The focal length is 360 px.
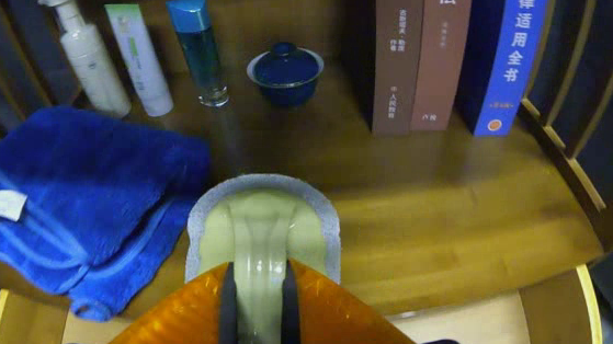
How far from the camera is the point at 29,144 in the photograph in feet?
0.777

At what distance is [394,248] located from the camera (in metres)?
0.247

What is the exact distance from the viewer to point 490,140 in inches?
12.11

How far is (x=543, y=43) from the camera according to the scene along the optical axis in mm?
255

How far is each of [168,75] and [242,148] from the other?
0.192m

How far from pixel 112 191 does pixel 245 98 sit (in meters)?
0.204

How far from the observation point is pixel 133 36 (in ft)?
0.954

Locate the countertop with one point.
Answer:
[451, 203]

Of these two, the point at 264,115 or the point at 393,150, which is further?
the point at 264,115

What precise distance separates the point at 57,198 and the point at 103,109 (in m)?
0.187

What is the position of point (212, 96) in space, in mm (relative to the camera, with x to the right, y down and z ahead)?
(-100, -90, 363)

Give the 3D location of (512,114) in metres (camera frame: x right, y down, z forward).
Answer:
(0.192, -0.052, 0.289)

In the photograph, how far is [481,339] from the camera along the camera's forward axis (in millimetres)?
280

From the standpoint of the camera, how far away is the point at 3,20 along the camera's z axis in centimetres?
23.3

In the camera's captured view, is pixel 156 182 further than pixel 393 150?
No

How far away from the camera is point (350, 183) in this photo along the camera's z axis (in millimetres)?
291

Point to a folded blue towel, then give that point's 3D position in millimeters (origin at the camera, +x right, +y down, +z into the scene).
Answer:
(89, 197), at (-146, 25, 213)

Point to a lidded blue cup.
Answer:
(285, 73)

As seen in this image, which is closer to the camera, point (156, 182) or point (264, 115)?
point (156, 182)

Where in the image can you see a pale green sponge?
(262, 236)

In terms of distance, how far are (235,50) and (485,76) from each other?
294mm
